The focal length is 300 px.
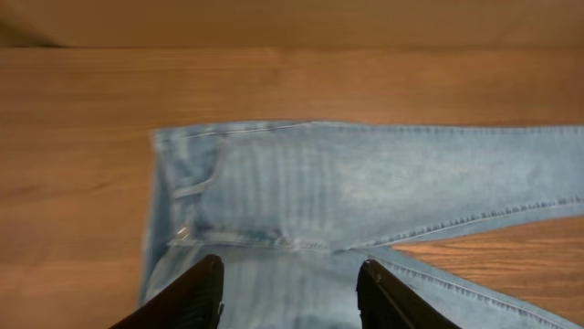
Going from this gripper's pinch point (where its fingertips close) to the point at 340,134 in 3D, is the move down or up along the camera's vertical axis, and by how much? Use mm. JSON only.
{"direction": "up", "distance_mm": 88}

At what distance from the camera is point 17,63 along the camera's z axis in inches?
20.81

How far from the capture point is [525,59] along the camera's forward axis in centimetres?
59.2

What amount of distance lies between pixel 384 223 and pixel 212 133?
13.01 inches

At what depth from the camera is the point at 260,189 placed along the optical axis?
49.5 cm

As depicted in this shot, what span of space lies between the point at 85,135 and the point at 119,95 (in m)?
0.09

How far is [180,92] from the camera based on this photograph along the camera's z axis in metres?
0.53

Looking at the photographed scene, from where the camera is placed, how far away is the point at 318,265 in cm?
47.1

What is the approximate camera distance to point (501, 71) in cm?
58.2

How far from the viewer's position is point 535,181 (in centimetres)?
52.8

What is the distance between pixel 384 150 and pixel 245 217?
268mm

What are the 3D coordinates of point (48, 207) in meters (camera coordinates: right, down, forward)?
(-0.391, 0.068, 0.470)

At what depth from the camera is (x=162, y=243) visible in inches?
18.27

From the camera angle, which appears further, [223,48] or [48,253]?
[223,48]

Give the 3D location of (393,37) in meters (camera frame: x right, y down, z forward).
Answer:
(0.185, -0.235, 0.541)

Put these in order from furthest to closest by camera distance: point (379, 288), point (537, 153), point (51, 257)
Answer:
point (537, 153)
point (51, 257)
point (379, 288)

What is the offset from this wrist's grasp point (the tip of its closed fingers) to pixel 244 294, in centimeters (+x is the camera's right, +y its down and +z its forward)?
(-7.4, 16.4, 35.9)

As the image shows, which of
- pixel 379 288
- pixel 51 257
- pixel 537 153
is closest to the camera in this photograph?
pixel 379 288

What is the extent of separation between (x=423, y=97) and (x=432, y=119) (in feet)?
0.15

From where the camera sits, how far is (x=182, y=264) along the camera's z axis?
0.45 metres

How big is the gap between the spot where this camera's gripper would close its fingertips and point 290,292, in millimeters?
398

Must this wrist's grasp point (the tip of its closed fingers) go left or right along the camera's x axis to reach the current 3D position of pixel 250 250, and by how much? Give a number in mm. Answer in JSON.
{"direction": "left", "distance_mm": 66}

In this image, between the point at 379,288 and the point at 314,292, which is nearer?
the point at 379,288

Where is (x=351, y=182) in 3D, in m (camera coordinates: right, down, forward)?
(0.101, 0.029, 0.508)

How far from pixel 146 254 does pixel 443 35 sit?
0.64m

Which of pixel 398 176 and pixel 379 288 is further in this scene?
pixel 398 176

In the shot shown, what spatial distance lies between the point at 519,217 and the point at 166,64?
0.69 m
